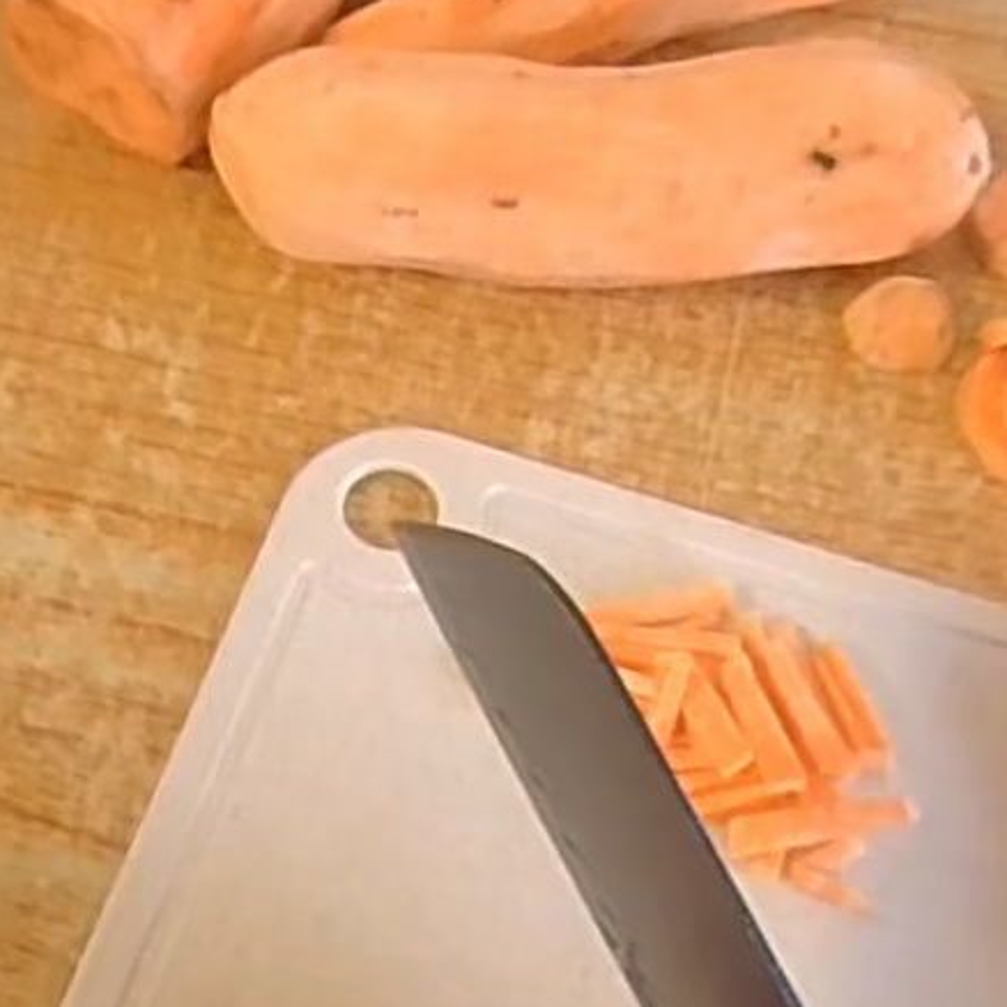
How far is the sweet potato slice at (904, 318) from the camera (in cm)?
31.4
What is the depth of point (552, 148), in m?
0.290
